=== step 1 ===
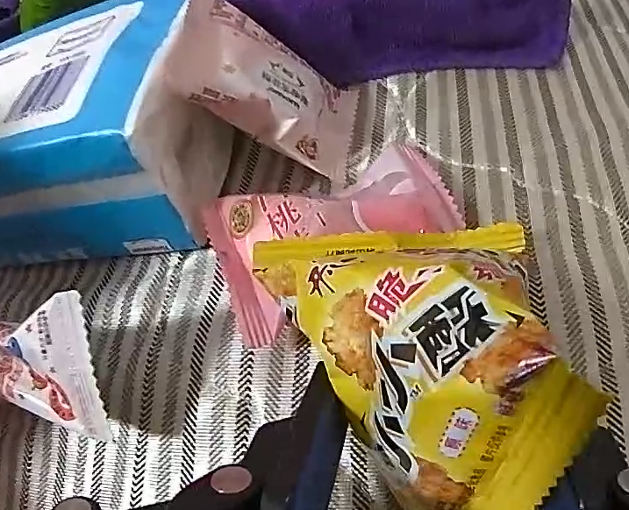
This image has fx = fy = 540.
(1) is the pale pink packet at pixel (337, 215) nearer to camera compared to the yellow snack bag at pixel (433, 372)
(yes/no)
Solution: No.
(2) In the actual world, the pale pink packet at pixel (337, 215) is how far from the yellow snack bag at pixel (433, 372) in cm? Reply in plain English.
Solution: Straight-line distance, the pale pink packet at pixel (337, 215) to the yellow snack bag at pixel (433, 372): 7 centimetres.
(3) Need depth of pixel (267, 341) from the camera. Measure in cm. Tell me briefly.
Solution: Along the camera's viewing axis, pixel (267, 341) is 14 centimetres out.
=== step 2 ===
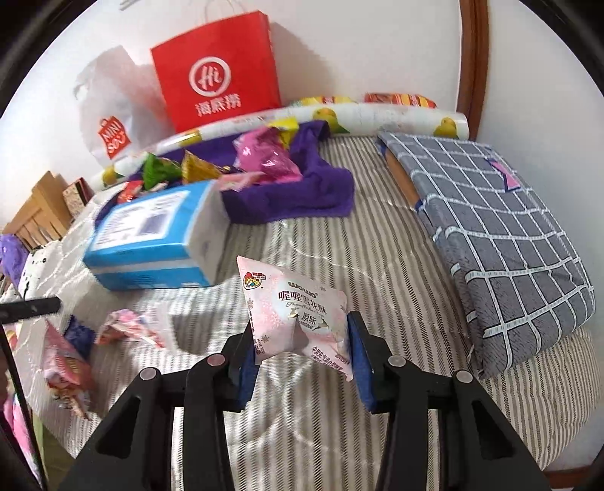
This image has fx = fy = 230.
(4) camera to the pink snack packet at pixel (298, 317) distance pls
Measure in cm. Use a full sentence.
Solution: The pink snack packet at pixel (298, 317) appears at a camera distance of 9 centimetres.
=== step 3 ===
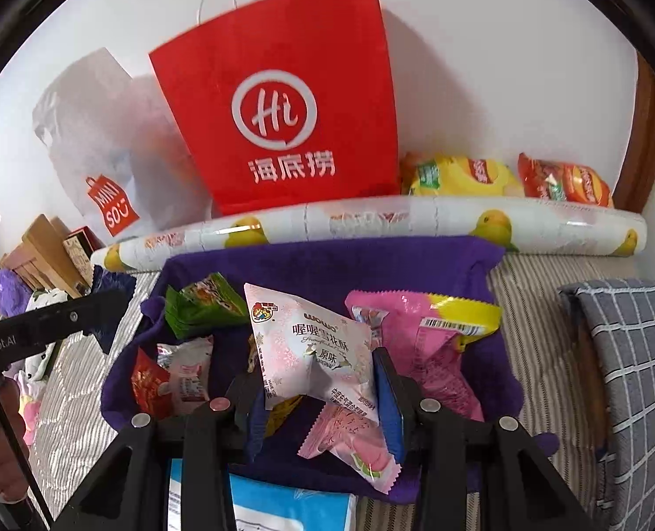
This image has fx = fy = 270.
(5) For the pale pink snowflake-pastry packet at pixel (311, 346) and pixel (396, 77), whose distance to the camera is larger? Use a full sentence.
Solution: Measured from the camera, the farther of the pale pink snowflake-pastry packet at pixel (311, 346) and pixel (396, 77) is pixel (396, 77).
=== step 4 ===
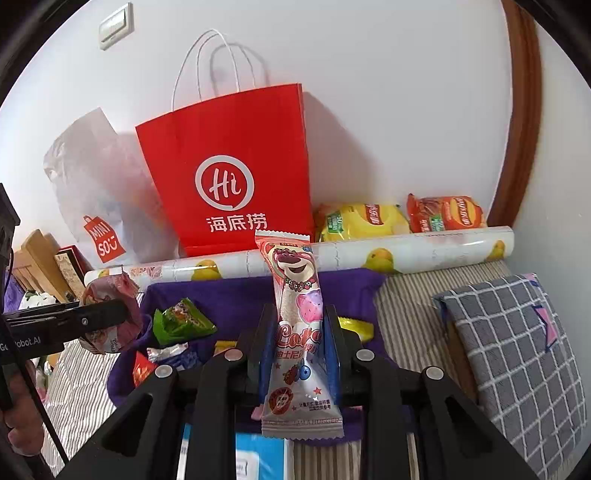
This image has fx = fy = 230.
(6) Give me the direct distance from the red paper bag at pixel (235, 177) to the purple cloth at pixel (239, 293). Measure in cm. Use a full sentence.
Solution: As the crow flies, the red paper bag at pixel (235, 177) to the purple cloth at pixel (239, 293) is 16 centimetres.
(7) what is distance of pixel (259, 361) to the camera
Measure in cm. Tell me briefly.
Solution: Looking through the camera, pixel (259, 361) is about 7 centimetres away.
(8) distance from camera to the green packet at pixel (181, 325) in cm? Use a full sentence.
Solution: In this image, the depth of the green packet at pixel (181, 325) is roughly 25 centimetres.
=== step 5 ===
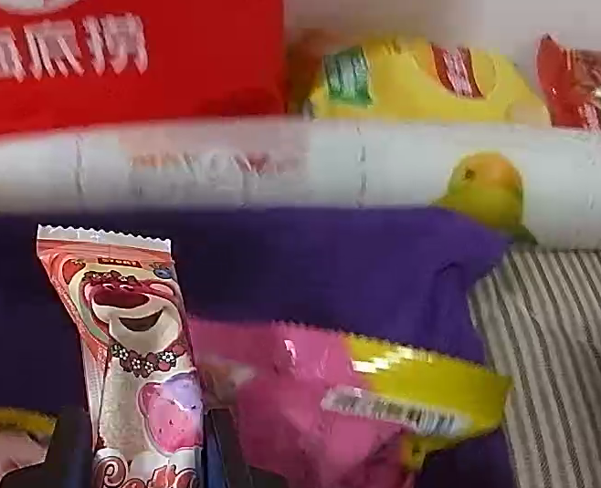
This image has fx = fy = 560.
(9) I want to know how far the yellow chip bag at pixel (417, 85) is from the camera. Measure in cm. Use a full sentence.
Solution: The z-distance from the camera to the yellow chip bag at pixel (417, 85) is 31 centimetres.
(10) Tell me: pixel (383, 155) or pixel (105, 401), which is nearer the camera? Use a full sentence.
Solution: In the comparison between pixel (383, 155) and pixel (105, 401), the closer to the camera is pixel (105, 401).
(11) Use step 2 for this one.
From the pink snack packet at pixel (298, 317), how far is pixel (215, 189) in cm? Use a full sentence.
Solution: The distance of the pink snack packet at pixel (298, 317) from pixel (215, 189) is about 16 centimetres.
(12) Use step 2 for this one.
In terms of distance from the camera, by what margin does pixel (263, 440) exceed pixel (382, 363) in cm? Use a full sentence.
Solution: Behind pixel (382, 363), at a greater camera distance, sits pixel (263, 440), by 4 centimetres.
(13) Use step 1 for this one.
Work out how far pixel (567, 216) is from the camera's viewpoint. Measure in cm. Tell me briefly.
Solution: The distance between the lens and pixel (567, 216) is 15 centimetres.
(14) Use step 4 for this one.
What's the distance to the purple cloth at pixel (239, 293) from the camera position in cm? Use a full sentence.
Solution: The distance from the camera to the purple cloth at pixel (239, 293) is 31 centimetres.
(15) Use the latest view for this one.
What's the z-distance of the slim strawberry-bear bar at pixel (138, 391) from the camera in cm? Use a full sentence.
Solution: The z-distance from the camera to the slim strawberry-bear bar at pixel (138, 391) is 11 centimetres.
